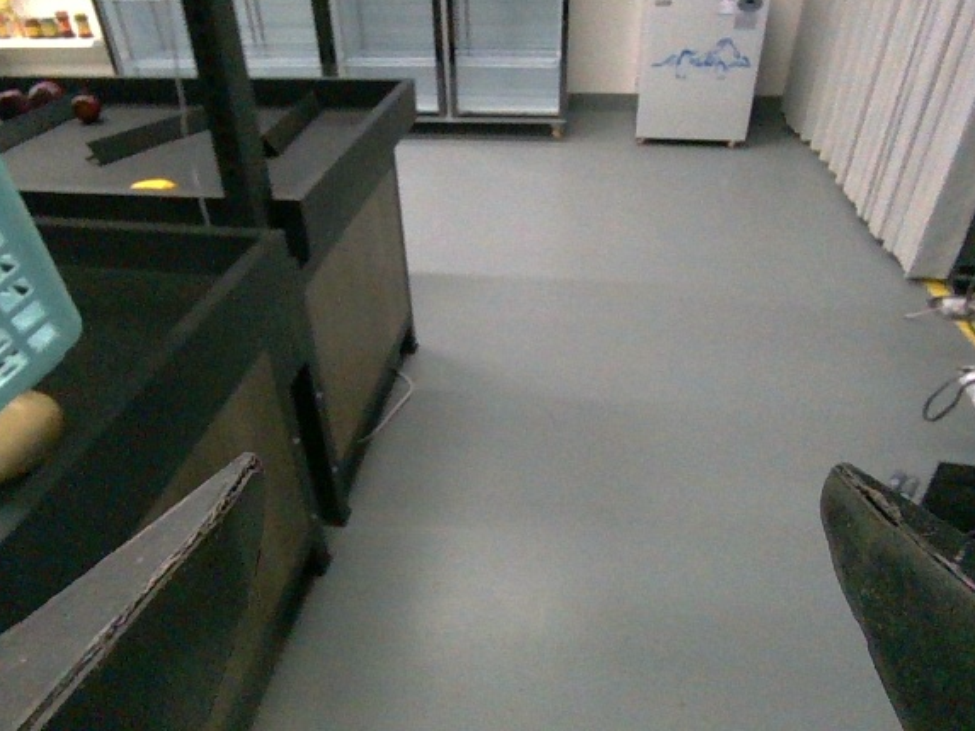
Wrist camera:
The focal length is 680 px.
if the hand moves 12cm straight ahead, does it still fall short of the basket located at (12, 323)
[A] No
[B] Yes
B
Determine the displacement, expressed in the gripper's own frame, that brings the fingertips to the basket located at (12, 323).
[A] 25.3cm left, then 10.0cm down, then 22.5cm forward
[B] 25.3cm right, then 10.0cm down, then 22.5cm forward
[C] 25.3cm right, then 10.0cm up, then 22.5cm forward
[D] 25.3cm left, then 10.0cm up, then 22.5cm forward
A
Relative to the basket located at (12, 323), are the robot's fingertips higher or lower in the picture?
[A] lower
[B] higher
A
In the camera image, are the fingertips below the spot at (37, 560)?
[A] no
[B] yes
A
